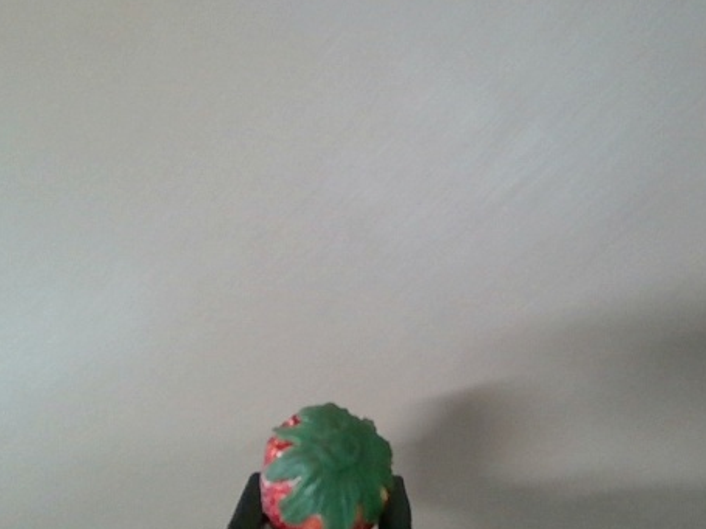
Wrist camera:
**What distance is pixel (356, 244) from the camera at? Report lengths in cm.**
Approx. 19.6cm

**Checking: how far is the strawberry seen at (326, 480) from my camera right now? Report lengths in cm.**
Approx. 13.4cm

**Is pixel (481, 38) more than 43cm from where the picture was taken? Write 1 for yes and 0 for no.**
0

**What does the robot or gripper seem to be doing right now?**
Holding a toy strawberry

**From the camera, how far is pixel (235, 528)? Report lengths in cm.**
Approx. 13.0cm

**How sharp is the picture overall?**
Rather soft and slightly blurry

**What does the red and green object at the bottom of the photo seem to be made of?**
It looks like it's made of molded plastic or rubber.

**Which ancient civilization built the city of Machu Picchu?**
Machu Picchu was built by the Inca in the 15th century.

